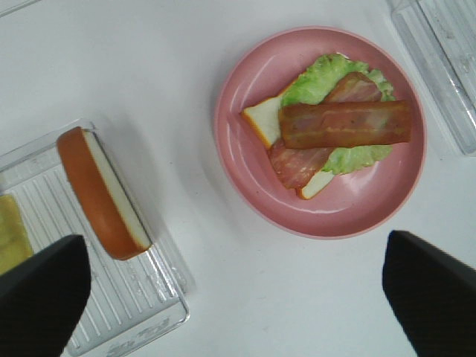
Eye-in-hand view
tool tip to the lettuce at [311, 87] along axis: 10.2 inches
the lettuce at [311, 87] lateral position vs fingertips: 3.0 inches right
